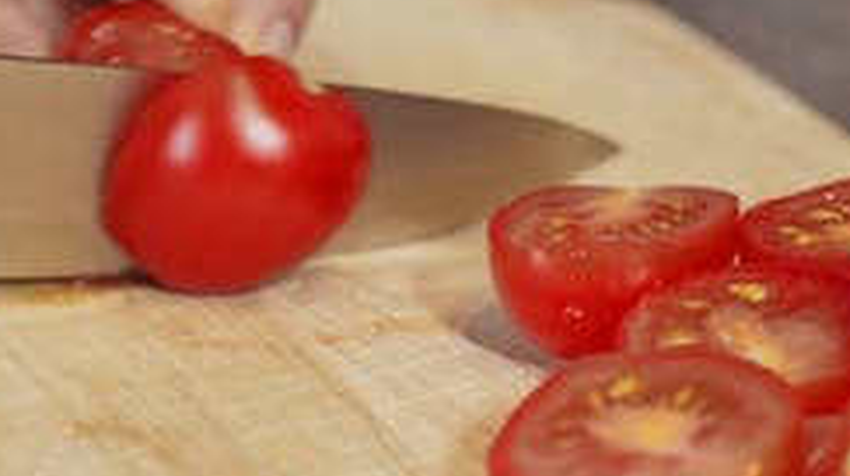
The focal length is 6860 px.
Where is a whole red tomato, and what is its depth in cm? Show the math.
Position in the image: (232, 173)
Edges: (110, 232), (355, 110)
Size in pixels = sqrt((355 - 110)^2 + (232 - 110)^2) = 274 px
True size: about 4.8 cm
Depth = focal length * true size / size in pixels = 6860 * 4.8 / 274 = 120.2 cm
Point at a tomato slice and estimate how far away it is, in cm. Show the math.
Position in the image: (652, 463)
Edges: (491, 474), (799, 453)
Size in pixels = sqrt((799 - 491)^2 + (474 - 453)^2) = 309 px
True size: about 5.0 cm
Depth = focal length * true size / size in pixels = 6860 * 5.0 / 309 = 111.0 cm
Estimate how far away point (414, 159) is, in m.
1.255
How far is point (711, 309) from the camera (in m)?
1.159
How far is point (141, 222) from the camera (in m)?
1.212
